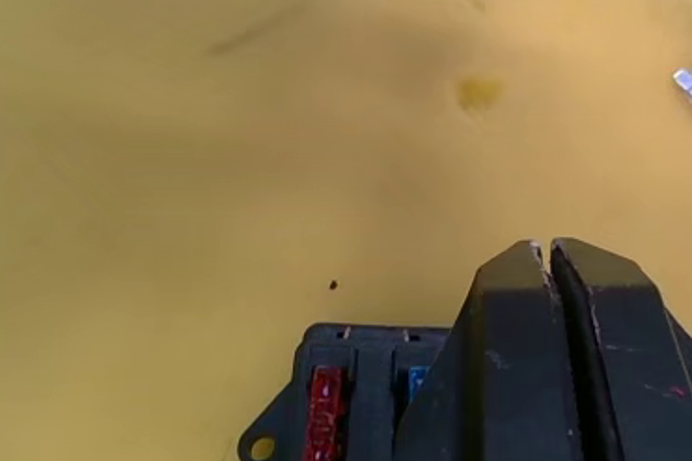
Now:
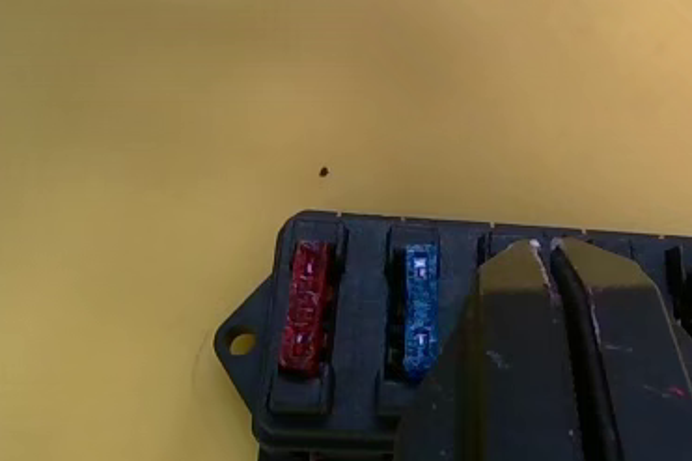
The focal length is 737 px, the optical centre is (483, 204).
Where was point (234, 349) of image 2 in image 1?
[255, 454]
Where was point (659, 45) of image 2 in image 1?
[632, 157]
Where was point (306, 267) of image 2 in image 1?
[323, 391]
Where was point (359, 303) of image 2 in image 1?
[368, 417]
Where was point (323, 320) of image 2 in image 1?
[337, 433]
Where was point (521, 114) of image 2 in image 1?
[509, 227]
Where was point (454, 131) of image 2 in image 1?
[449, 245]
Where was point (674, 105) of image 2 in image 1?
[647, 213]
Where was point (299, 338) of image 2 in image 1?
[317, 455]
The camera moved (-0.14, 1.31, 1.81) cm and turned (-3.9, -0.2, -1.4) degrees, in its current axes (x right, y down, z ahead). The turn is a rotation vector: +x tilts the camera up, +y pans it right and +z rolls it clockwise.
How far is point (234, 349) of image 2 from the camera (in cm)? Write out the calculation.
Same point in image 1: (255, 454)
Lens distortion: small
Corrected for the turn = (255, 454) rotated by (3.9, 0.2, 1.4) degrees = (257, 394)
Shift in y = 394 - 349 = 45 px
Pixels from centre = 394 - 204 = 190 px
Depth = (focal length · move down - pixels from centre · move ahead) / shift = (737 · 1.31 - 190 · 1.81) / 45 = (965.47 - 343.9) / 45 = 621.57 / 45 = 13.8 cm
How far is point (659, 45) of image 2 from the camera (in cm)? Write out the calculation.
Same point in image 1: (632, 157)
Lens distortion: small
Corrected for the turn = (632, 157) rotated by (3.9, 0.2, 1.4) degrees = (637, 110)
Shift in y = 110 - 45 = 65 px
Pixels from centre = 110 - 204 = -94 px
Depth = (focal length · move down - pixels from centre · move ahead) / shift = (737 · 1.31 - (-94) · 1.81) / 65 = (965.47 - (-170.14)) / 65 = 1135.61 / 65 = 17.5 cm
